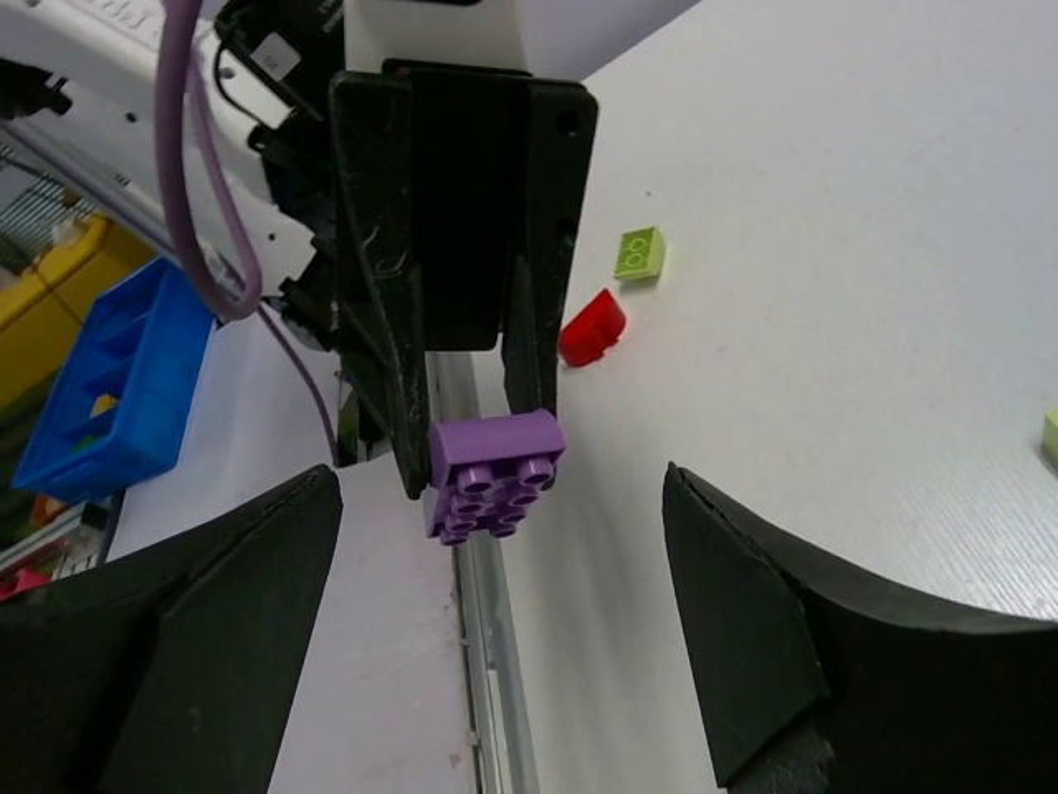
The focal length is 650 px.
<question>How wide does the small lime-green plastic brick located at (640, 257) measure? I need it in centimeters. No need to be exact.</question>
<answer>4cm</answer>
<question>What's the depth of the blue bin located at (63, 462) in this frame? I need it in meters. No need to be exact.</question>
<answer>0.76m</answer>
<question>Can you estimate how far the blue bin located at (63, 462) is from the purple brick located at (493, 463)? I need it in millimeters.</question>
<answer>805mm</answer>
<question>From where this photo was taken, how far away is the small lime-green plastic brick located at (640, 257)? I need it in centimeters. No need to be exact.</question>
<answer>52cm</answer>
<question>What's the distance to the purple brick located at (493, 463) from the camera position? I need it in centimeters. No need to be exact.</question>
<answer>17cm</answer>
